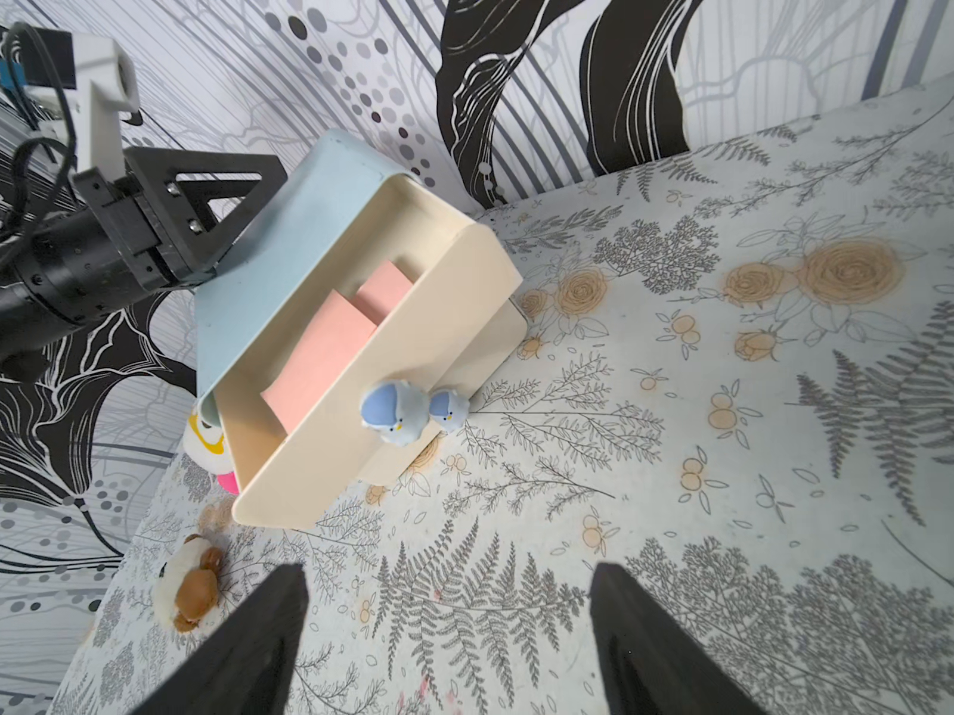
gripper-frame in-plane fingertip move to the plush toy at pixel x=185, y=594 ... left by 25.9 cm and down by 28.0 cm
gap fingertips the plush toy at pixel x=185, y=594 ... 42.5 cm
